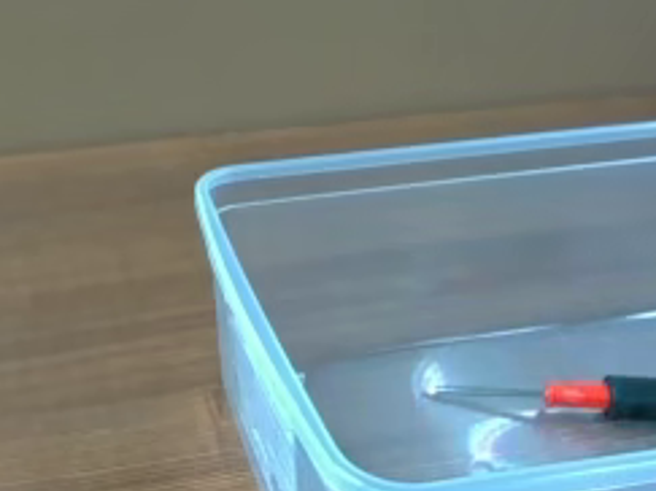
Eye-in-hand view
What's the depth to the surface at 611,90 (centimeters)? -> 73.7 centimeters
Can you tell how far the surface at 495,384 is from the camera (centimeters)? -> 40.1 centimeters
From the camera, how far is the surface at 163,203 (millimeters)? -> 532 millimeters
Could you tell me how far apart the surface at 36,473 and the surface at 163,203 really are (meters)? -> 0.232 meters
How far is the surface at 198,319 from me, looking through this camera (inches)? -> 16.9 inches
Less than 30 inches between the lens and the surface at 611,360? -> yes
